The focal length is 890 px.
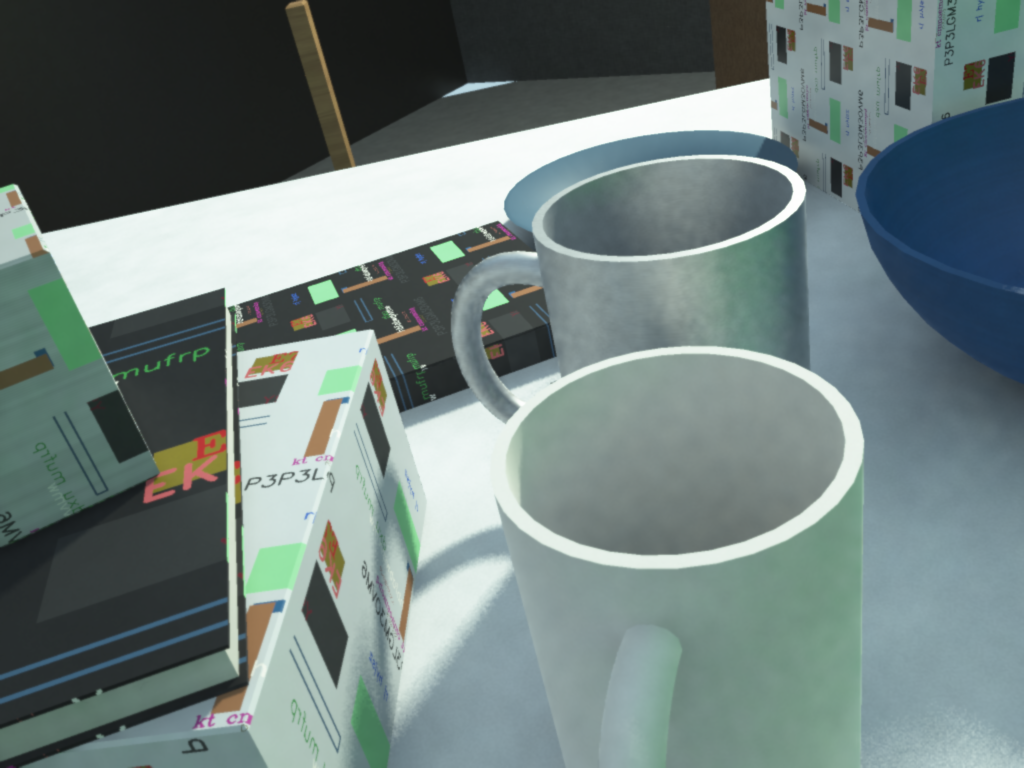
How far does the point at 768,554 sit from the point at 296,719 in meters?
0.099

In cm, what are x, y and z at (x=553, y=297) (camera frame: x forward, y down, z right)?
(25.0, -2.4, 1.2)

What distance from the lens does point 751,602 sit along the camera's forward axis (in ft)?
0.472

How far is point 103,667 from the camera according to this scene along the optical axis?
159 millimetres

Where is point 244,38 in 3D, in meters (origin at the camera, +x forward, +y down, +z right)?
(3.656, -1.418, -1.098)

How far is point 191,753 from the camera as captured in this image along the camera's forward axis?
15.9 cm

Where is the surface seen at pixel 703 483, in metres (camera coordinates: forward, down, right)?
(0.211, 0.024, 0.045)

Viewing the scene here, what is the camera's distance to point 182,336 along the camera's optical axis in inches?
10.94

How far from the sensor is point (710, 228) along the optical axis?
0.287 meters

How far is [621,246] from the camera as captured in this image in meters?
0.292

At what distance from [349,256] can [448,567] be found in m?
0.300

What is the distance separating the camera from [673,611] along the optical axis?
144 millimetres

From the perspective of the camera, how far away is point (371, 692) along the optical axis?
0.224m

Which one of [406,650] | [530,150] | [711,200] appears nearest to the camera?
[406,650]

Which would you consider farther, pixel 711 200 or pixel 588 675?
pixel 711 200

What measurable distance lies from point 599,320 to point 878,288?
0.202 meters

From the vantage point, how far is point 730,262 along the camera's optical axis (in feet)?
0.725

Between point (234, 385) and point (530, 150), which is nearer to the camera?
point (234, 385)

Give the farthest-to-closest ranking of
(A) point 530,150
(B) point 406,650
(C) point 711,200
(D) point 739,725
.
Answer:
(A) point 530,150, (C) point 711,200, (B) point 406,650, (D) point 739,725

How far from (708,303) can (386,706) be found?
134 millimetres

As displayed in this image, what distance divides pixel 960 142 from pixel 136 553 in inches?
13.49

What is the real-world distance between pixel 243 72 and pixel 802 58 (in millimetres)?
3624
